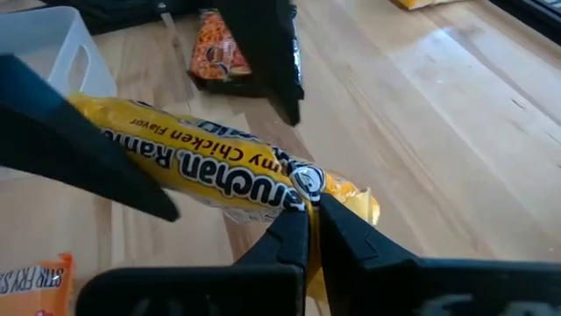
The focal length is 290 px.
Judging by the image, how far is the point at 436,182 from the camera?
9.22 inches

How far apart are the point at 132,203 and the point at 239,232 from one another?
13.1cm

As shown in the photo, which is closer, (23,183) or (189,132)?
(189,132)

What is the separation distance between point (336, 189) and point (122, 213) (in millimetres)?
199

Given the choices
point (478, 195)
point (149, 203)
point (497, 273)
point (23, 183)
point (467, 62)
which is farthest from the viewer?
point (467, 62)

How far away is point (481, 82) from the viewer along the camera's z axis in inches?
11.62

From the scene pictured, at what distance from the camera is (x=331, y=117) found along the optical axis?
0.920 ft

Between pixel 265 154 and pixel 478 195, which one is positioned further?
pixel 478 195

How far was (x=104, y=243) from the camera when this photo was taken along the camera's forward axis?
0.723 feet

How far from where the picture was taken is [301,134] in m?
0.270

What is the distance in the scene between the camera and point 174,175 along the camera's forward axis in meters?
0.103

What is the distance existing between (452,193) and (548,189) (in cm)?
7.5

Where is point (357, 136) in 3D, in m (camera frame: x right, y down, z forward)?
(0.066, -0.021, 0.265)

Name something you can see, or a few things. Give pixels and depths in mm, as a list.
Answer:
- yellow Maruchan noodle packet (202, 162): 101 mm

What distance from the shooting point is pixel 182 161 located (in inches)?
4.00

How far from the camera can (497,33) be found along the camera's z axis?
33.9cm

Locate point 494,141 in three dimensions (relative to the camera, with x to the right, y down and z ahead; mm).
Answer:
(187, -15, 253)

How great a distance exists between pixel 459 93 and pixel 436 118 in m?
0.046
